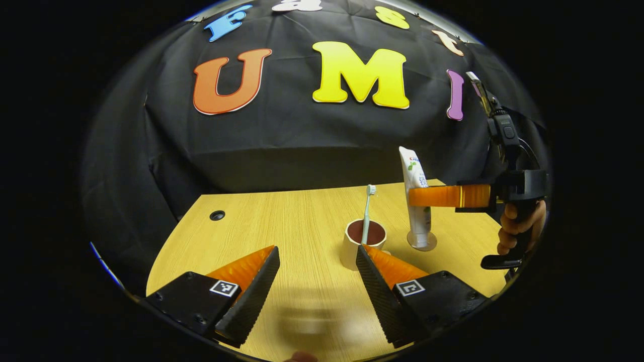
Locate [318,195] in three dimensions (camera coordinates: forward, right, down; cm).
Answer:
(56.6, -0.9, 4.5)

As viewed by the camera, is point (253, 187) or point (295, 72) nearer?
point (295, 72)

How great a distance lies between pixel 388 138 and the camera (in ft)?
1.81

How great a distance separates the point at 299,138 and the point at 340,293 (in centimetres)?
49.3

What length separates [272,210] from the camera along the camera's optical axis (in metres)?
0.46

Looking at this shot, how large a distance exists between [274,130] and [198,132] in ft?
0.91

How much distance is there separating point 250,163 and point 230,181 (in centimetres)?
11.9

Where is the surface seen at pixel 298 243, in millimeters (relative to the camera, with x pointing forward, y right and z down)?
(344, -51, 155)

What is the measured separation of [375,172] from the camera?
616 millimetres

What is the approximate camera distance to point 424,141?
0.57m

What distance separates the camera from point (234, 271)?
87 mm

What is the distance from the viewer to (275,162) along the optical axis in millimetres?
529

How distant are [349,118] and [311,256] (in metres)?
0.48

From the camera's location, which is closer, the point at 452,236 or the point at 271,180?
the point at 452,236

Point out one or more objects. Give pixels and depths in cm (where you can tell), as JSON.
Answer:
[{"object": "white toothpaste tube", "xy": [413, 171]}, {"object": "wooden desktop", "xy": [302, 221], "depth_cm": 42.4}, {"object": "pale toothbrush", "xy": [366, 229]}, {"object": "beige cup", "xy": [351, 251], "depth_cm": 25.9}]

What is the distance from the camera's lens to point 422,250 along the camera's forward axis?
31.9 cm

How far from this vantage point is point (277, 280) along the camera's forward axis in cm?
24.7
